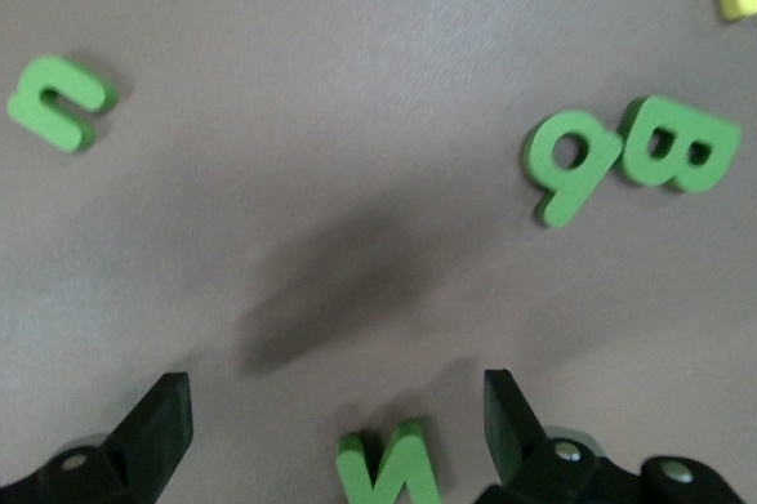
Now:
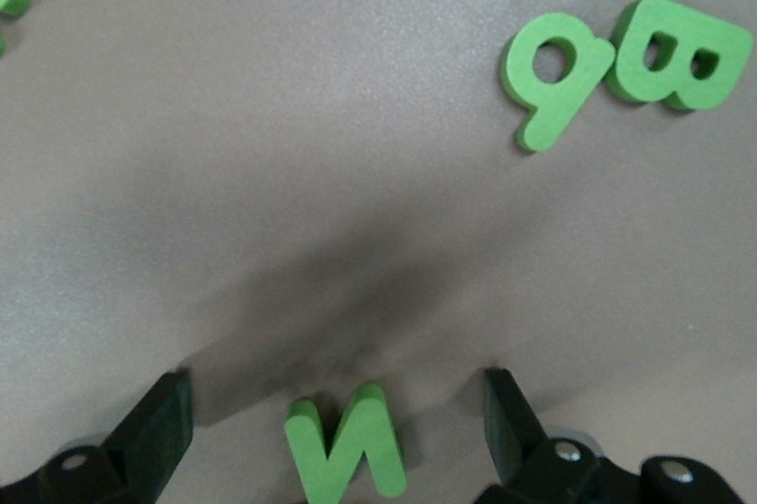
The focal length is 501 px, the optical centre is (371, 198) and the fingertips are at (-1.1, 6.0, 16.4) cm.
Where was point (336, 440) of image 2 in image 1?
[380, 471]
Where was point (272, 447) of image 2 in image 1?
[324, 478]
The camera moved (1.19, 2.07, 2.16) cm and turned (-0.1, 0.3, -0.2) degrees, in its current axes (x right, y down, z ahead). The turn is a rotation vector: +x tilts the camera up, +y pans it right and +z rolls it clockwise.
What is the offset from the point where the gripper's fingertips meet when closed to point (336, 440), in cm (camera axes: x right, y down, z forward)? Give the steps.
Match in image 1: (380, 471)
Lens distortion: small
Corrected for the turn = (380, 471) rotated by (0.1, -0.3, 0.2) degrees = (376, 470)
Disparity in x = 376 - 336 = 40 px
Pixels from centre = 376 - 371 = 5 px
Depth = (focal length * move right - pixels from centre * move ahead) / disparity = (501 * 1.19 - 5 * 2.16) / 40 = (596.19 - 10.8) / 40 = 585.39 / 40 = 14.6 cm
Right of the camera = (x - centre x) * depth / focal length = (336 - 371) * 14.6 / 501 = -1.0 cm
Down from the camera = (y - centre y) * depth / focal length = (440 - 198) * 14.6 / 501 = 7.1 cm
From the fingertips = (right, down, depth) - fingertips = (-1.0, 7.1, 14.6) - (-1.1, 6.0, 16.4) = (0.1, 1.1, -1.8) cm
Between the fingers? yes
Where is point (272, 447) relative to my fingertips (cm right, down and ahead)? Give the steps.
Match in image 1: (324, 478)
Lens distortion: small
Corrected for the turn = (324, 478) rotated by (0.1, -0.3, 0.2) degrees = (320, 477)
Disparity in x = 320 - 272 = 48 px
Pixels from centre = 320 - 371 = -51 px
Depth = (focal length * move right - pixels from centre * move ahead) / disparity = (501 * 1.19 - (-51) * 2.16) / 48 = (596.19 - (-110.16)) / 48 = 706.35 / 48 = 14.7 cm
Right of the camera = (x - centre x) * depth / focal length = (272 - 371) * 14.7 / 501 = -2.9 cm
Down from the camera = (y - centre y) * depth / focal length = (447 - 198) * 14.7 / 501 = 7.3 cm
From the fingertips = (right, down, depth) - fingertips = (-2.9, 7.3, 14.7) - (-1.1, 6.0, 16.4) = (-1.8, 1.3, -1.7) cm
Between the fingers? maybe
